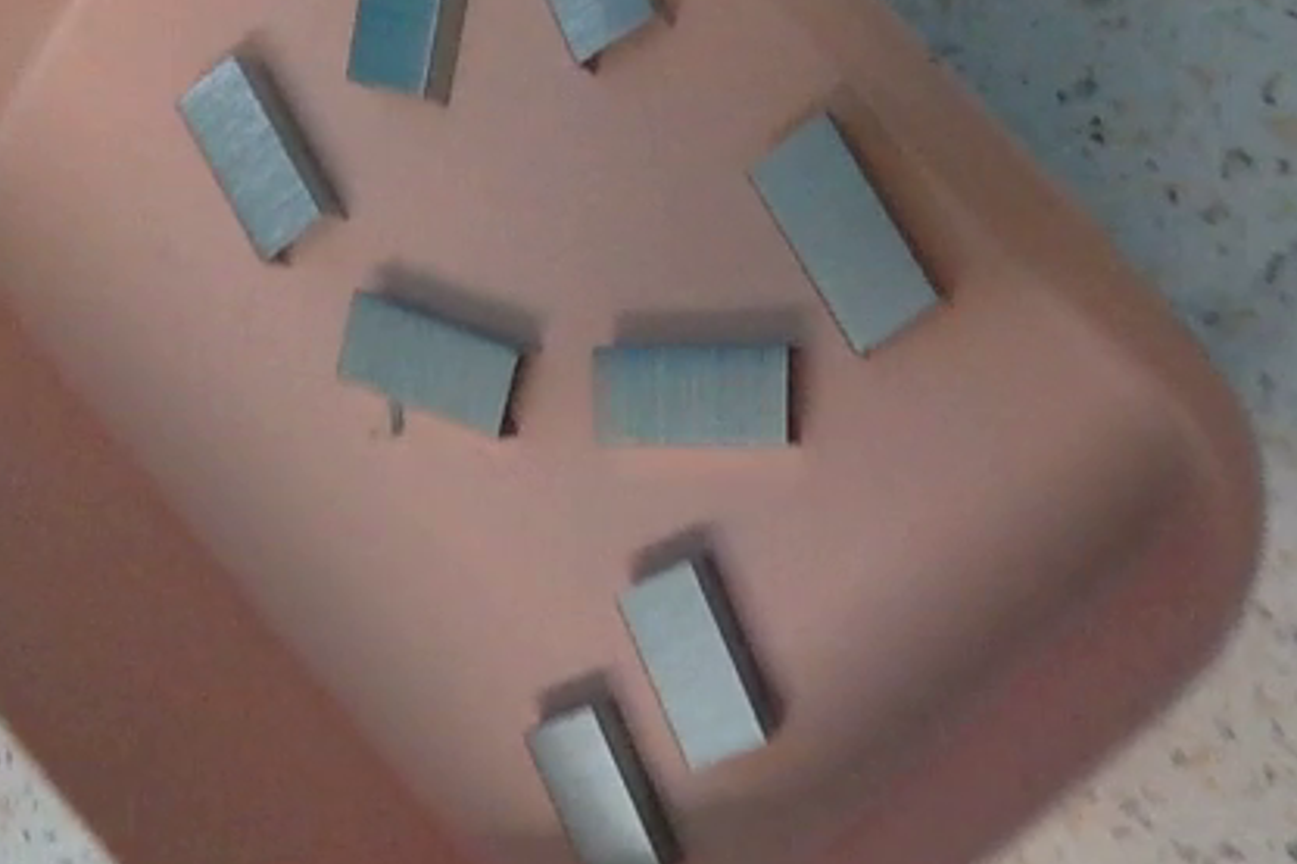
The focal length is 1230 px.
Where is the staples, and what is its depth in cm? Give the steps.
Position in the image: (693, 394)
Edges: (692, 344), (692, 444)
Size in pixels = 444 - 344 = 100 px
Real size ≈ 1.3 cm
Depth = focal length × real size / size in pixels = 1230 × 1.3 / 100 = 16.0 cm
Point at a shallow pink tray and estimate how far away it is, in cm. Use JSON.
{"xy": [157, 678], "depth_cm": 16.5}
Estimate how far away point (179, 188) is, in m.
0.181
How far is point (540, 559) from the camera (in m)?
0.173
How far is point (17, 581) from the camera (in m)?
0.160
